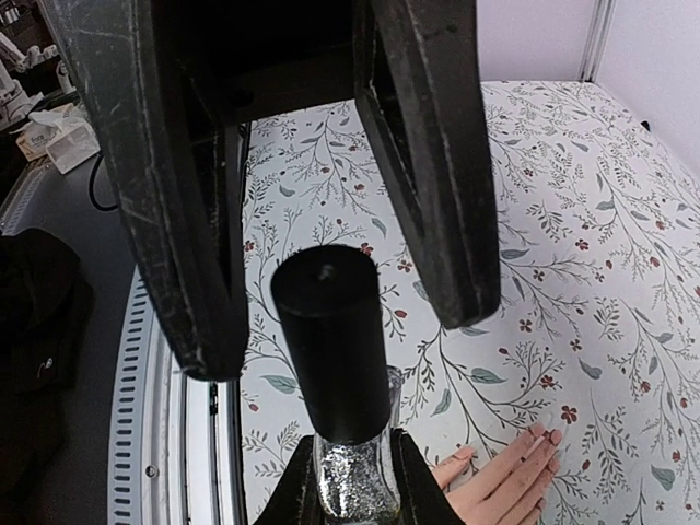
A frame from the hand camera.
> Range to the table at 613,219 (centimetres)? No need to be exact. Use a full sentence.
In camera coordinates, the table at 613,219 has a depth of 39 centimetres.
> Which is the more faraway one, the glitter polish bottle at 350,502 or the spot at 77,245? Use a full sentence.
Between the glitter polish bottle at 350,502 and the spot at 77,245, the greater distance from the camera belongs to the spot at 77,245.
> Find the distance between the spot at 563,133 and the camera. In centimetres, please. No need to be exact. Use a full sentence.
Relative to the camera, the spot at 563,133 sits at a depth of 50 centimetres.
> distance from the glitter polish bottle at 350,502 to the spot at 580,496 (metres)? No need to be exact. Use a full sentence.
The vector from the glitter polish bottle at 350,502 to the spot at 580,496 has a length of 0.28 metres.
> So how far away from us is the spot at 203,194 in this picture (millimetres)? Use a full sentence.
The camera sees the spot at 203,194 at a depth of 70 millimetres.
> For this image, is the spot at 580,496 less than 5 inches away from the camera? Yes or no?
no
